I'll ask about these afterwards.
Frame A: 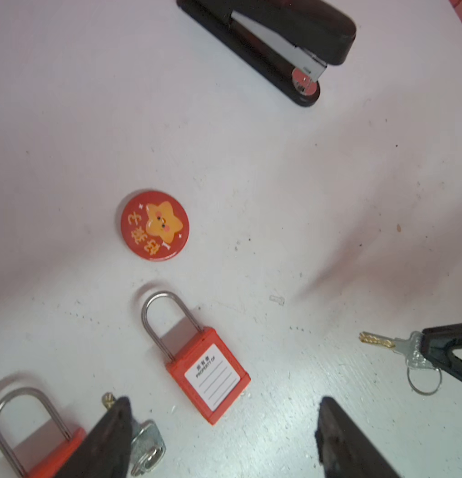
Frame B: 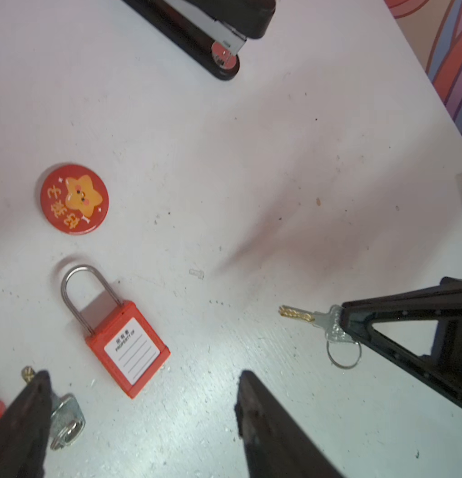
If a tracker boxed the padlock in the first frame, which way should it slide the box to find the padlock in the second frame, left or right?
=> left
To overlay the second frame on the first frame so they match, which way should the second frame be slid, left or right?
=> right
